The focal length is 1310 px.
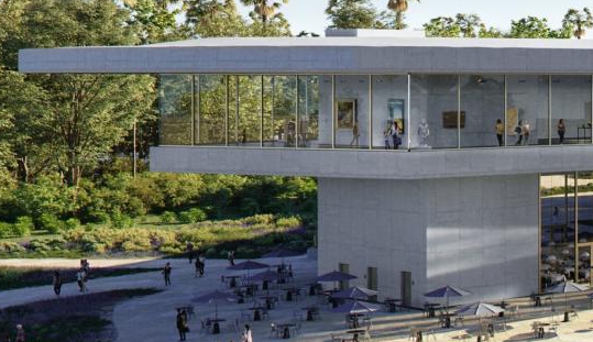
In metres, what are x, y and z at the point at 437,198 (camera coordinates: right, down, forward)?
(5.73, 1.12, 53.25)

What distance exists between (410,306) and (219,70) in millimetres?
12377

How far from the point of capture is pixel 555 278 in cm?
5744

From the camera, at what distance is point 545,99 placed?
55473 mm

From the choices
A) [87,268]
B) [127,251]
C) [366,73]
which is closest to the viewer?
[366,73]

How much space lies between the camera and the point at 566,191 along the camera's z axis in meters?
57.9

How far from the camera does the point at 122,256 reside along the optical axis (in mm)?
72795

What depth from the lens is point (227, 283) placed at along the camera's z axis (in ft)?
202

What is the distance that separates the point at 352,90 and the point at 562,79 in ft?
32.2

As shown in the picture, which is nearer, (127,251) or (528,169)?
(528,169)

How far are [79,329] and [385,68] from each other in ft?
51.9

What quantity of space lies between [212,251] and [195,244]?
2.31m

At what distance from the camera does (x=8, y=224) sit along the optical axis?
79.5m

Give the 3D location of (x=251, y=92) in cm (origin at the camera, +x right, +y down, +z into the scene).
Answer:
(-185, -321, 5370)

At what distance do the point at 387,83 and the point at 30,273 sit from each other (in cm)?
2388

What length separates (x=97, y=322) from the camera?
2085 inches

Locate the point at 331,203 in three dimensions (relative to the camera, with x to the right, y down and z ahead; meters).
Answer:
(1.52, 1.43, 56.58)

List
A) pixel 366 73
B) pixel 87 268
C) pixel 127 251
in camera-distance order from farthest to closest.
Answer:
pixel 127 251, pixel 87 268, pixel 366 73

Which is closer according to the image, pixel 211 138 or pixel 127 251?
pixel 211 138

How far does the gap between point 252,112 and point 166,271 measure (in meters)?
11.8

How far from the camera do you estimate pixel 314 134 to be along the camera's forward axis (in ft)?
173

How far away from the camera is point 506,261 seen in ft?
183

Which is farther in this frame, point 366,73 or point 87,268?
point 87,268
